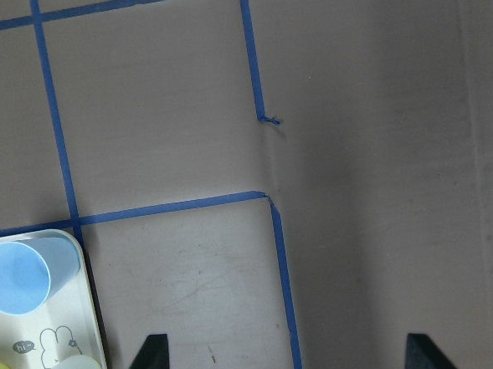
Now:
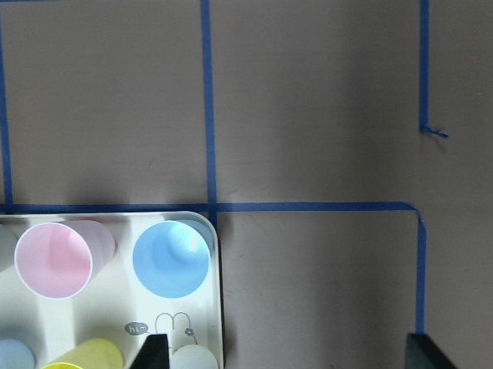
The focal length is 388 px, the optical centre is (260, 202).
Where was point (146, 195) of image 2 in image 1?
[11, 218]
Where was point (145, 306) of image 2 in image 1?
[28, 325]
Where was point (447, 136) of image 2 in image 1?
[284, 122]
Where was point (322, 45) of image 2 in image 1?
[152, 54]
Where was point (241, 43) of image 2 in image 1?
[76, 62]
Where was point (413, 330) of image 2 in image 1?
[285, 312]
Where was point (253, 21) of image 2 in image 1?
[84, 41]
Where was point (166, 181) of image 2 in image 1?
[28, 202]
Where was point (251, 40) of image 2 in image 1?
[85, 59]
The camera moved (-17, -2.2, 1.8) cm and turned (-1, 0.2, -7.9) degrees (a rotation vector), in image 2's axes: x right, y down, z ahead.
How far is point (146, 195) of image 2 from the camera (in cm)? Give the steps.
Match in image 1: (11, 218)
Lens distortion: small
Corrected for the turn = (11, 218) rotated by (1, -0.2, 7.9) degrees = (10, 177)
Parallax in x = 10 − 146 = -136 px
Pixels from centre = 10 − 260 = -250 px
Depth = (focal length × move right − pixels from centre × move ahead) / parallax = (388 × (-17) − (-250) × 1.8) / (-136) = (-6596 − (-450)) / (-136) = -6146 / (-136) = 45.2 cm
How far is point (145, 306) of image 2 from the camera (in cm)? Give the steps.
Match in image 1: (28, 325)
Lens distortion: small
Corrected for the turn = (28, 325) rotated by (1, -0.2, 7.9) degrees = (13, 285)
Parallax in x = 13 − 145 = -132 px
Pixels from centre = 13 − 260 = -247 px
Depth = (focal length × move right − pixels from centre × move ahead) / parallax = (388 × (-17) − (-247) × 1.8) / (-132) = (-6596 − (-444.6)) / (-132) = -6151.4 / (-132) = 46.6 cm
